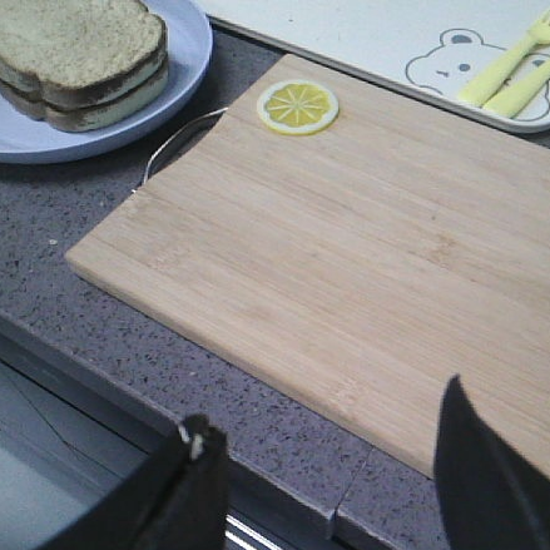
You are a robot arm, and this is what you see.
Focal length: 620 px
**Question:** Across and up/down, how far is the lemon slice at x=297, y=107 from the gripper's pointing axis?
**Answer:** 2 cm to the left and 4 cm up

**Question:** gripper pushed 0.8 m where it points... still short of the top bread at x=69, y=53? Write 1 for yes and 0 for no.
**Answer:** 0

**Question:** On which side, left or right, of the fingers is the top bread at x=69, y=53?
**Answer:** Left

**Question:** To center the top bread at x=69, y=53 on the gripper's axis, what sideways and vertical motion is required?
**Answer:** 17 cm to the left and 7 cm up

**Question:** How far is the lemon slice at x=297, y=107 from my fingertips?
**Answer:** 35 cm

